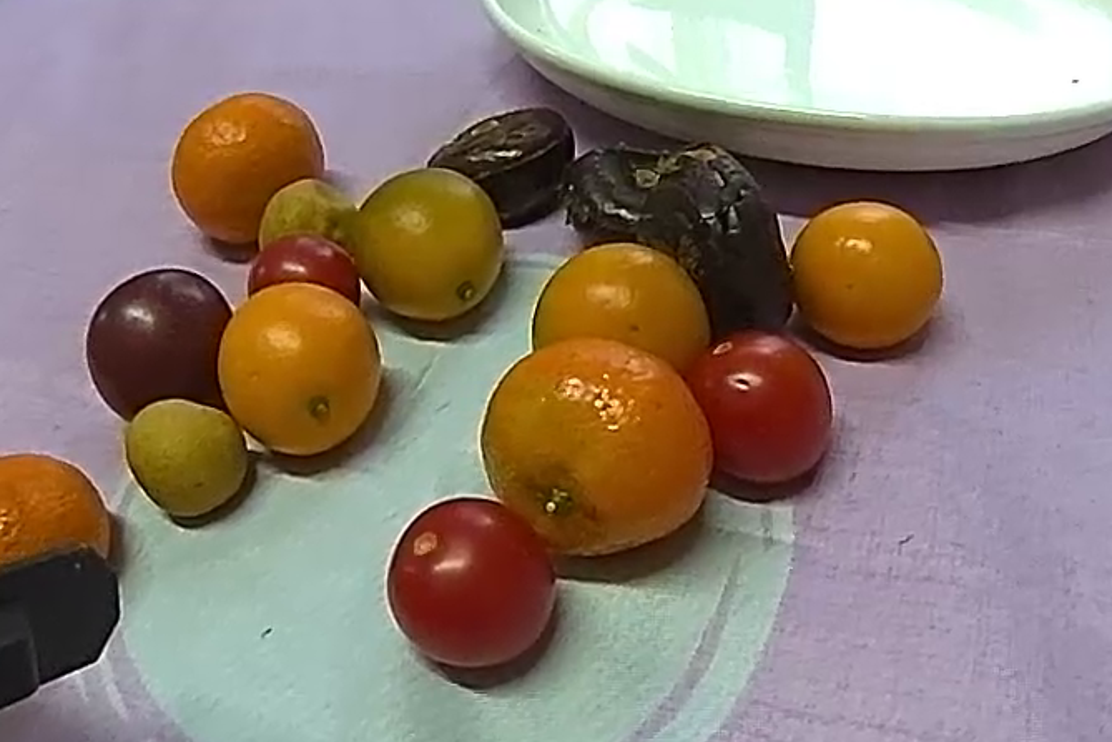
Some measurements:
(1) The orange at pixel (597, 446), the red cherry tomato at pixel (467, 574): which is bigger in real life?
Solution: The orange.
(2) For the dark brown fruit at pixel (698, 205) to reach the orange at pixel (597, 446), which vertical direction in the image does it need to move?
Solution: Down.
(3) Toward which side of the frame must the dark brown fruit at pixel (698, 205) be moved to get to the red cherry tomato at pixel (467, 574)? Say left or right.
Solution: Left.
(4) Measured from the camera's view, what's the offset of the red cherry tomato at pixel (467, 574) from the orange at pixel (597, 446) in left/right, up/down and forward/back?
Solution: Left 22 millimetres; down 22 millimetres; back 7 millimetres.
